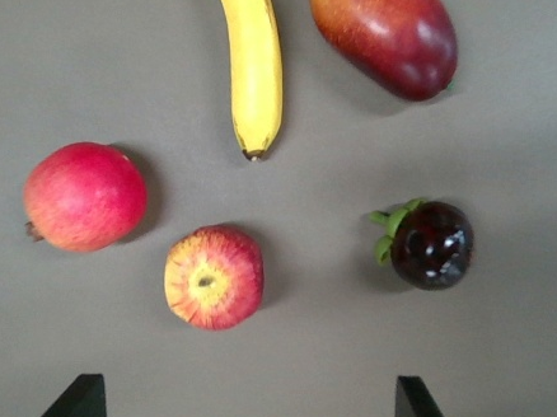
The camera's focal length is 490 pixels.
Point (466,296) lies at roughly 37 cm from the camera.
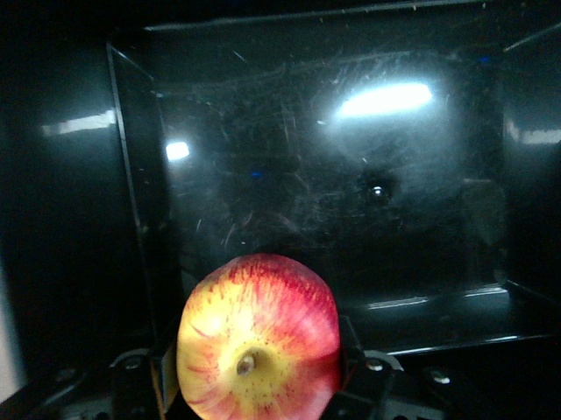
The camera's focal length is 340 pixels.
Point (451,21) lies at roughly 20 cm from the camera.
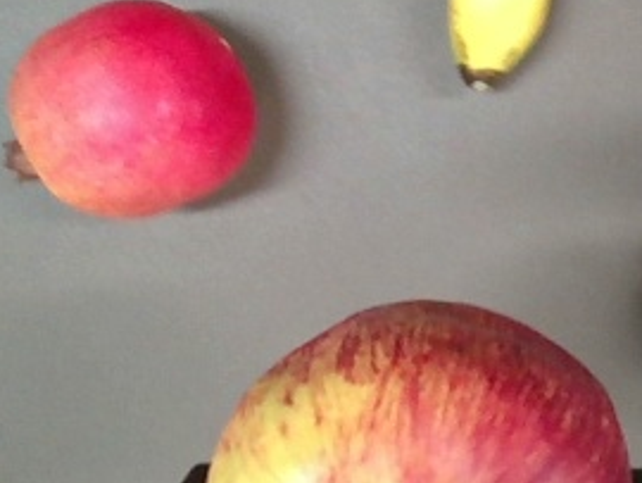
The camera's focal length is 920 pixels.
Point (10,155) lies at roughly 35 cm from the camera.
